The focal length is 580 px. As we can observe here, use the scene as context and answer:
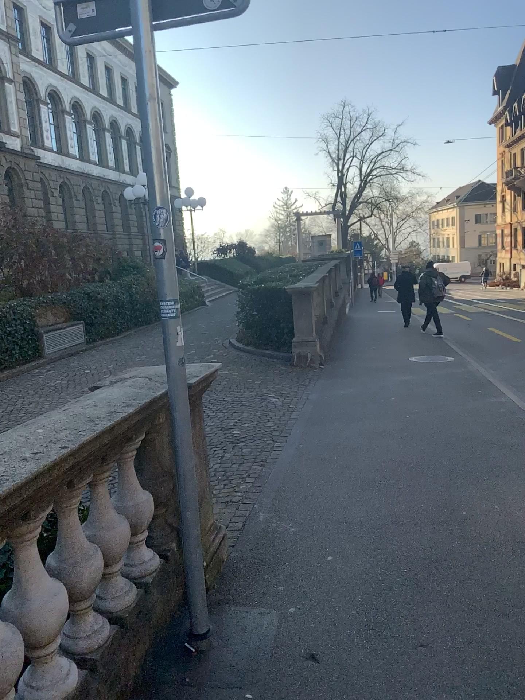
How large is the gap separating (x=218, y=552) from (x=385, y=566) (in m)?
0.88

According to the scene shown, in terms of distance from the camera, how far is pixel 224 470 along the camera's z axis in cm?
464

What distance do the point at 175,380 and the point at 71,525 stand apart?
0.76 m

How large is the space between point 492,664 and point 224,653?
1.04 m

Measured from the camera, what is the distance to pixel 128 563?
8.28ft

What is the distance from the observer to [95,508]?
7.23 feet

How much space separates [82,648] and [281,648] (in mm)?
817

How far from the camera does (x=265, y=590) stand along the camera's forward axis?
279cm

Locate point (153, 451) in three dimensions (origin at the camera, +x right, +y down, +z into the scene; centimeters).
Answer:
(-53, 53, 285)

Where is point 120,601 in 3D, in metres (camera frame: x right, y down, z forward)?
(-0.53, 0.98, 2.20)

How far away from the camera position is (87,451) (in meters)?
1.84

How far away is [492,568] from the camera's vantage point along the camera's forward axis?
2.93 meters

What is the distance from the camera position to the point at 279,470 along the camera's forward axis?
4496mm

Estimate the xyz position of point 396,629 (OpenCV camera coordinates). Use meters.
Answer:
(0.57, 1.22, 2.47)

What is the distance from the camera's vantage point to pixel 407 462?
14.8 ft

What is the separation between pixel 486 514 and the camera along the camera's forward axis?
357cm

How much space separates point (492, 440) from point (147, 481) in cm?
330
